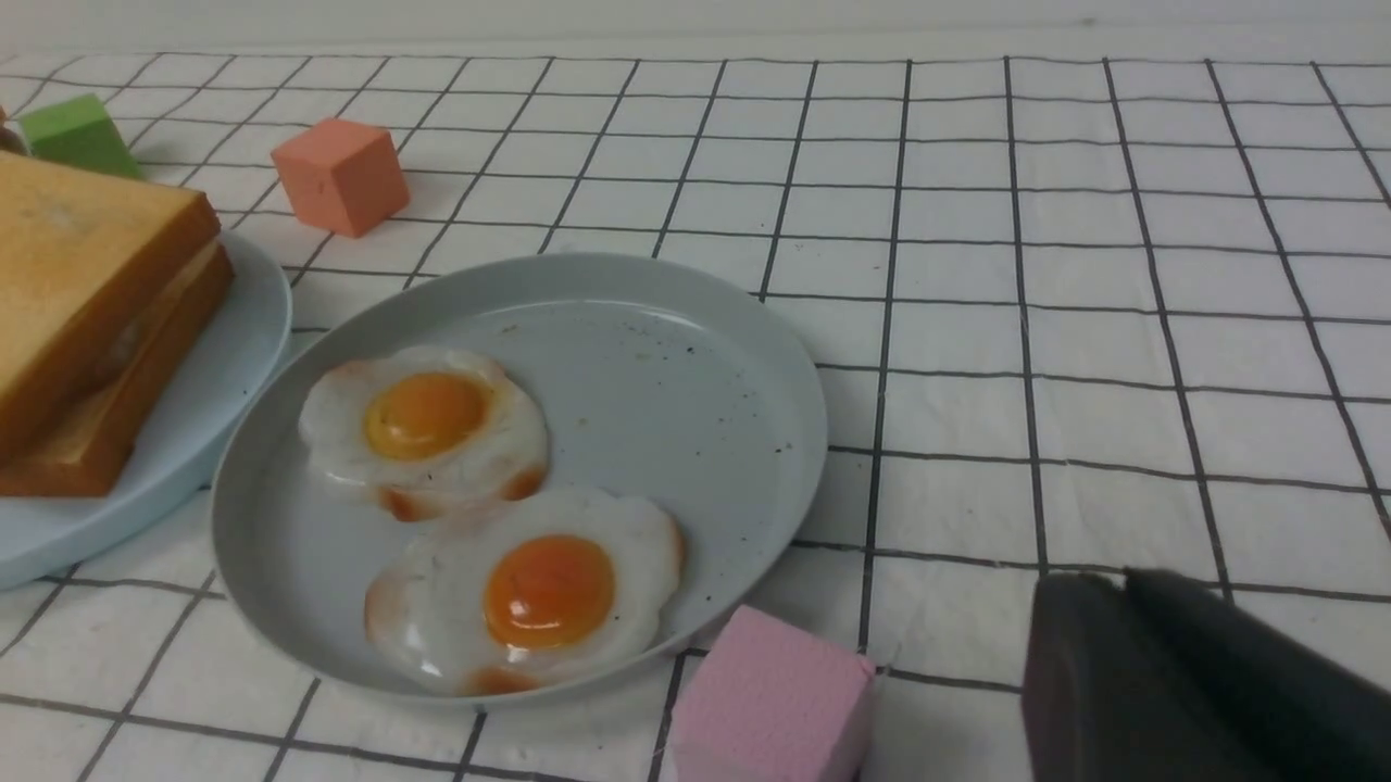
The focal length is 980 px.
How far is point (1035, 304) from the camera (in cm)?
36.1
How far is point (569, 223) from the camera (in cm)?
42.4
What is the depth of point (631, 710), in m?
0.257
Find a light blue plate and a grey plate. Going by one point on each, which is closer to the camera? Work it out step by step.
Light blue plate: pixel (55, 530), depth ≈ 31.5 cm
Grey plate: pixel (664, 370), depth ≈ 34.8 cm
Depths: 31.5 < 34.8
Answer: light blue plate
